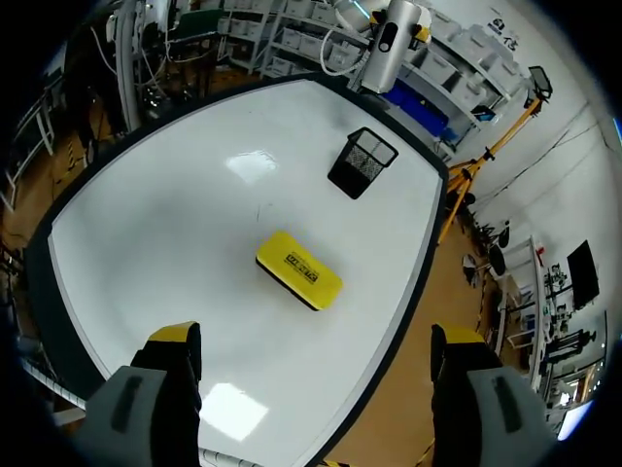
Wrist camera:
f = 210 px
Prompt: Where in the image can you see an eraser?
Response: (297, 269)

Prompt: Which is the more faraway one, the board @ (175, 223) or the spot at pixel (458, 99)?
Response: The spot at pixel (458, 99)

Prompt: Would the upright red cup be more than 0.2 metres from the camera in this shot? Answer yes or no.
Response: Not in the image

